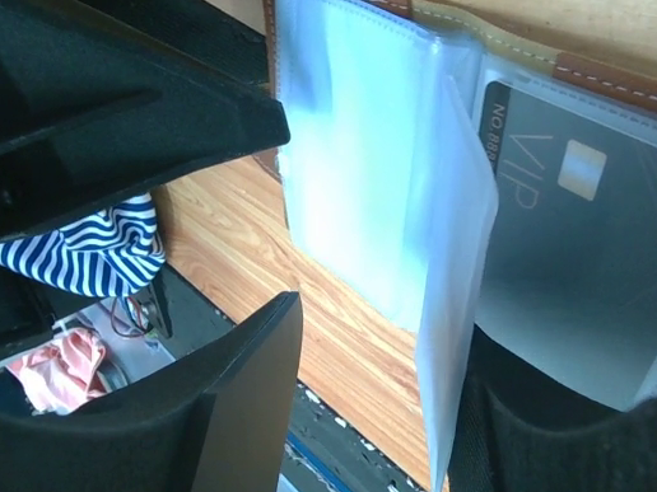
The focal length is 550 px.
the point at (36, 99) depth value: 13.4 cm
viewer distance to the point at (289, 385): 12.9 cm
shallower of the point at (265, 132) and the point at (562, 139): the point at (562, 139)
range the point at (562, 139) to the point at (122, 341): 65.5 cm
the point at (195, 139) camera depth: 15.0 cm
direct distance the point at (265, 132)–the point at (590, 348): 10.0 cm
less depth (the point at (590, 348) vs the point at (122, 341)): the point at (590, 348)
